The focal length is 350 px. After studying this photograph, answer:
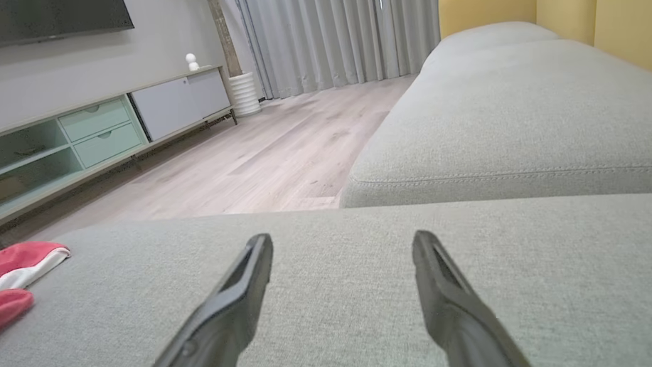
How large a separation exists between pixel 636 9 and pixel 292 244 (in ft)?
3.531

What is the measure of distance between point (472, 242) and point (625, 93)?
0.482 m

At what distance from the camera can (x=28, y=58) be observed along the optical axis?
6.626 feet

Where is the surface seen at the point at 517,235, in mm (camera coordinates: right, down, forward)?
(142, 38, 253)

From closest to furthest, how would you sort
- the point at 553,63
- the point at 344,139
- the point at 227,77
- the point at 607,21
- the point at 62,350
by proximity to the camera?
the point at 62,350, the point at 553,63, the point at 607,21, the point at 344,139, the point at 227,77

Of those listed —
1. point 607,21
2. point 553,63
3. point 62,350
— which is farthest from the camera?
point 607,21

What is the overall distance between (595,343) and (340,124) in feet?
7.103

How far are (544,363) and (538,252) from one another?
3.77 inches

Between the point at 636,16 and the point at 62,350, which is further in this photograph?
the point at 636,16

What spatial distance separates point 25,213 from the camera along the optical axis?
1984 mm

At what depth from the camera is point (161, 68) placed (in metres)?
2.819

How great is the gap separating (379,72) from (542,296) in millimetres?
3550

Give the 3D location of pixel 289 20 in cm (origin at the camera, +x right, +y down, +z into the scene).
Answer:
(-35.6, -160.3, 364.0)

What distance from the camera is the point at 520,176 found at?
1.442 feet

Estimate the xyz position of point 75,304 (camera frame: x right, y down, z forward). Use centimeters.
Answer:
(-22.0, 10.6, 30.1)

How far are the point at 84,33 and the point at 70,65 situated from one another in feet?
0.706

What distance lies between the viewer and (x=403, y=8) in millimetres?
3243

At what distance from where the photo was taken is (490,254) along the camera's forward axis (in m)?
0.233

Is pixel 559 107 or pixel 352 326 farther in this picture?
pixel 559 107

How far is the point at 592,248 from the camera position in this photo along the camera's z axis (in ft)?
0.716

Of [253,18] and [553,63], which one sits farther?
[253,18]

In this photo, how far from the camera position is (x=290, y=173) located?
163.5 centimetres

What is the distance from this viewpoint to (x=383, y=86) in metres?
3.113
